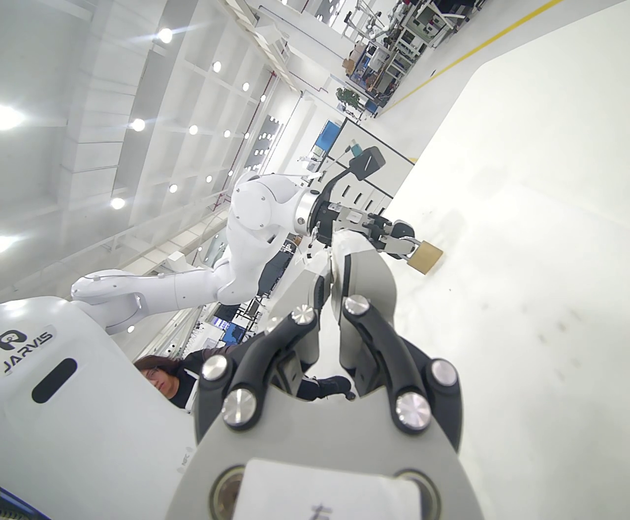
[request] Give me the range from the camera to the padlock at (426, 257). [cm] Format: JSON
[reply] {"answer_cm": 35.5}
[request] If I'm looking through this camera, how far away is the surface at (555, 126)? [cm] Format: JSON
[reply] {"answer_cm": 26.1}
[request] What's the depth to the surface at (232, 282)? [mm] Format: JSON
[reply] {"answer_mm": 500}
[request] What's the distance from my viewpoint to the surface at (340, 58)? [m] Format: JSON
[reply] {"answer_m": 4.477}
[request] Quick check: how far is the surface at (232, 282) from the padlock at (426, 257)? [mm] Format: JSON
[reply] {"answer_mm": 380}
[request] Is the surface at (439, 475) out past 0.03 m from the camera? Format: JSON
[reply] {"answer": true}
